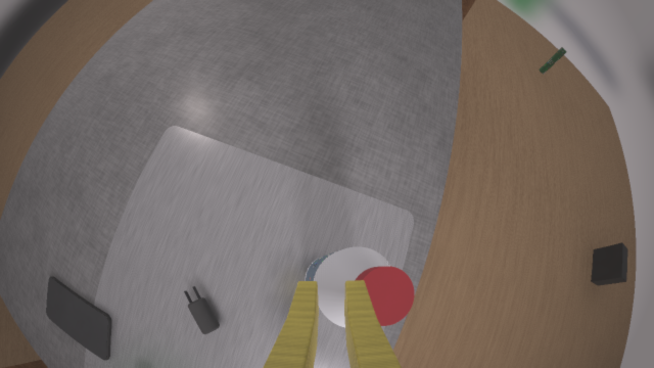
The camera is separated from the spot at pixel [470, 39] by 177.5 centimeters.
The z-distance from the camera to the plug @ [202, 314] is 22.4 centimeters.
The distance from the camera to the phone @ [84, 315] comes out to 19.6 centimeters.
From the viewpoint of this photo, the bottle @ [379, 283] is 11.1 centimeters away.
